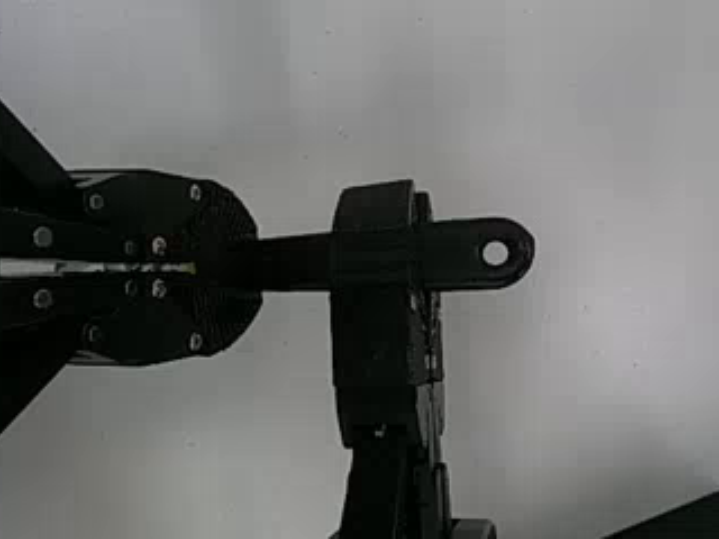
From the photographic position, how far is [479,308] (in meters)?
0.295

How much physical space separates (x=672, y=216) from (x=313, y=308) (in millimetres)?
236

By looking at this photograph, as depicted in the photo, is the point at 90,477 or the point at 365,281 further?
the point at 90,477

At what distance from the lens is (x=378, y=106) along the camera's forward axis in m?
0.249

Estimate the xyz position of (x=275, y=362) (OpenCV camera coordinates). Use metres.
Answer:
(-0.047, 0.053, 0.285)

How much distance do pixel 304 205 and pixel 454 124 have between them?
0.091m

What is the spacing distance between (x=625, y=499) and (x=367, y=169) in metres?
0.337

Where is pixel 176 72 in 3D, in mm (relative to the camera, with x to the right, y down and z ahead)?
(-83, -90, 231)

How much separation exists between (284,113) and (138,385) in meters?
0.166

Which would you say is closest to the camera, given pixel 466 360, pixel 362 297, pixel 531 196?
pixel 362 297

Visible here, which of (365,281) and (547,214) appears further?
(547,214)

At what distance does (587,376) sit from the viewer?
1.067 ft

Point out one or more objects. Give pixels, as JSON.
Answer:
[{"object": "wrench", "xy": [297, 261]}]

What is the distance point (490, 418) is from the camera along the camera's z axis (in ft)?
1.059

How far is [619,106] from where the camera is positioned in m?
0.268

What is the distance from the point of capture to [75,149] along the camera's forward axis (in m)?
0.235

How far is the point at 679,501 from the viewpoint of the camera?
0.383 metres

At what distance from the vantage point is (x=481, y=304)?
0.294 meters
